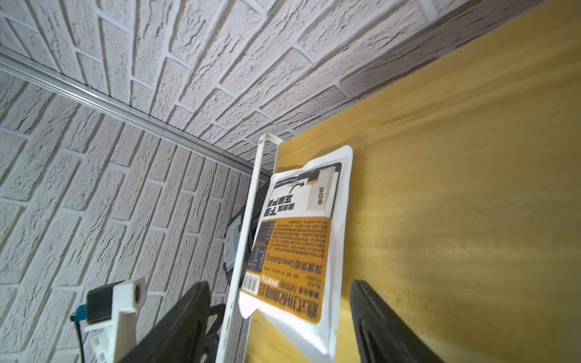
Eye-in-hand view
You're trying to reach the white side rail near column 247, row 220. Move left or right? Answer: left
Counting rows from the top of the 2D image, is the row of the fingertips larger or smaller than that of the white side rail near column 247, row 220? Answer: larger
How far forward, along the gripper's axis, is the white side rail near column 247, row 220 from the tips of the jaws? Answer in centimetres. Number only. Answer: 9.4
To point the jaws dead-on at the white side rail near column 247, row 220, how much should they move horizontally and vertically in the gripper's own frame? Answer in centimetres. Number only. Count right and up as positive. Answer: (-3.3, -3.2)
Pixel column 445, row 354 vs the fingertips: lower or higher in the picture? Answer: lower
